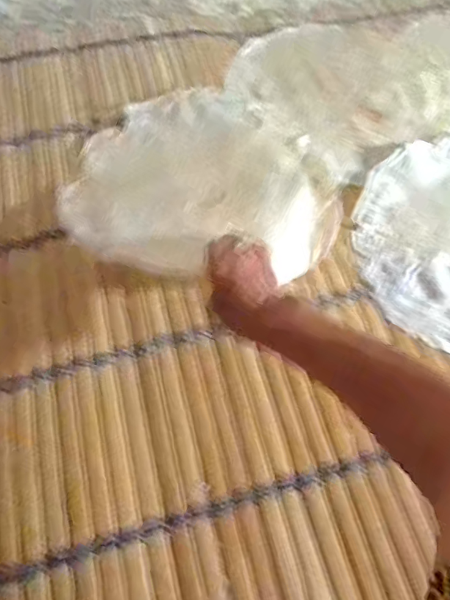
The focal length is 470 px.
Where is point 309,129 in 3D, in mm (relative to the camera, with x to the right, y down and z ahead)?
(120, -244, 676)

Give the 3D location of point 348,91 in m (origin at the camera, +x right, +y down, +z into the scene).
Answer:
(0.190, -0.322, 0.730)

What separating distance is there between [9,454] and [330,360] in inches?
12.78

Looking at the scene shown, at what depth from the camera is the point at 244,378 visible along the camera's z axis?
501mm

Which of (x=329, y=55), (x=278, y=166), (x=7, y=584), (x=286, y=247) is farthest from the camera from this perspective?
(x=329, y=55)

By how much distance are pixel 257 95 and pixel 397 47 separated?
27.6cm

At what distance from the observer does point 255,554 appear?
1.400 ft

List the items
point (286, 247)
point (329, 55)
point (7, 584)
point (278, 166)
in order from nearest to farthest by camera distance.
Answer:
point (7, 584), point (286, 247), point (278, 166), point (329, 55)

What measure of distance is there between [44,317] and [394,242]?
1.404 feet

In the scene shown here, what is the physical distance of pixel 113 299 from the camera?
54.2 centimetres

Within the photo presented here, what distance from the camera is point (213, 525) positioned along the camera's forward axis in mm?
437

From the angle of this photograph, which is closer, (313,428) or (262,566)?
(262,566)

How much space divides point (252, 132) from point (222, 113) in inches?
2.12

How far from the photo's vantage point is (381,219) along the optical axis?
60.2cm

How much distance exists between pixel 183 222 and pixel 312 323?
0.788ft

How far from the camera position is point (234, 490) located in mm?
448

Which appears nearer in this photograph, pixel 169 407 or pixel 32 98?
pixel 169 407

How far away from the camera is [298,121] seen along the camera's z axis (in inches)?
26.84

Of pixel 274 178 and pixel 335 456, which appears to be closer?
pixel 335 456

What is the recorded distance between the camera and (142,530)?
1.417 feet

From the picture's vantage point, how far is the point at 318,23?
2.666 ft

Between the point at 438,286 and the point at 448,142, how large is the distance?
243 millimetres

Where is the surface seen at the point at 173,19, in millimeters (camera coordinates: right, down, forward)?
(-87, -472, 793)
